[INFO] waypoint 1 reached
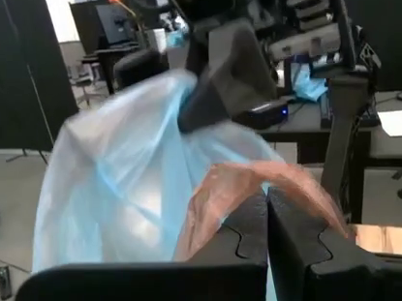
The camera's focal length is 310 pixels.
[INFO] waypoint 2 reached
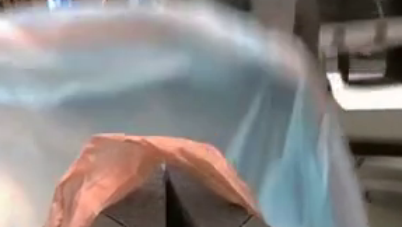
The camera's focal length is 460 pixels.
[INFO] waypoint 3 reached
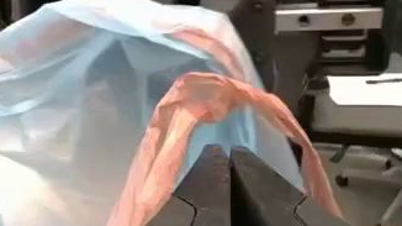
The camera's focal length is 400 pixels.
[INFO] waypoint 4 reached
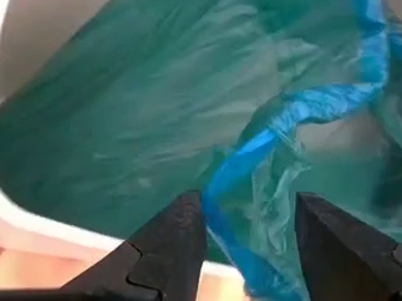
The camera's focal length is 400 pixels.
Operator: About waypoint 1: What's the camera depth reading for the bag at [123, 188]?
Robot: roughly 16.0 centimetres
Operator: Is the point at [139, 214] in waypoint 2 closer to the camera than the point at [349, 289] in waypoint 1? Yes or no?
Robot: no
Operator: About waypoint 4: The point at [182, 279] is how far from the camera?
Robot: roughly 7.7 centimetres
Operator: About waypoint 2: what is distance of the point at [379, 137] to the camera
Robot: roughly 91.3 centimetres
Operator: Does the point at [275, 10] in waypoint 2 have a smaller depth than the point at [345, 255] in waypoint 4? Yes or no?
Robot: no
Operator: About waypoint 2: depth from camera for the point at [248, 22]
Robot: roughly 19.8 centimetres
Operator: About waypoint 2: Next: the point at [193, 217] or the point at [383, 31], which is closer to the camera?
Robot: the point at [193, 217]
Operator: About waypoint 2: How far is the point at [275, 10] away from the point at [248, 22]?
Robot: roughly 1.2 centimetres
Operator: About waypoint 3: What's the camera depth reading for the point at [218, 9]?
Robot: roughly 15.9 centimetres
